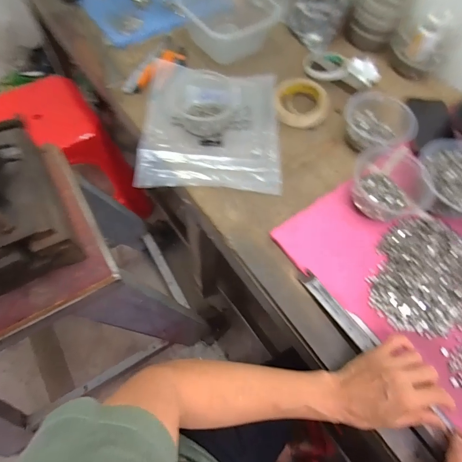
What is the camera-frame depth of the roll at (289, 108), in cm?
58.3
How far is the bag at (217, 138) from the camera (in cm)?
54.7
